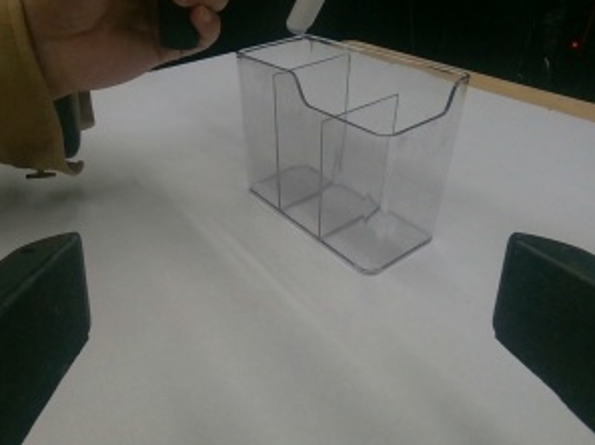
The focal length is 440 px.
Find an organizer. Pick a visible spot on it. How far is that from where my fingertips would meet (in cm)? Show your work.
Where the fingertips would meet: at (277, 253), depth ≈ 11.2 cm
Organizer: at (367, 183), depth ≈ 21.7 cm
Ahead = object depth − fingertip depth = 21.7 − 11.2 = 10.5 cm
Right of the fingertips ≈ 5.3 cm
Down from the fingertips ≈ -2.7 cm
Straight-line distance = √(ahead² + right² + down²) = √(10.5² + 5.3² + (-2.7)²) = 12.1 cm
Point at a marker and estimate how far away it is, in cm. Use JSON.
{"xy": [305, 9], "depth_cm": 21.8}
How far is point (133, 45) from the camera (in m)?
0.271
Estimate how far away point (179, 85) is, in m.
0.550
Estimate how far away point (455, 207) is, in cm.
29.5
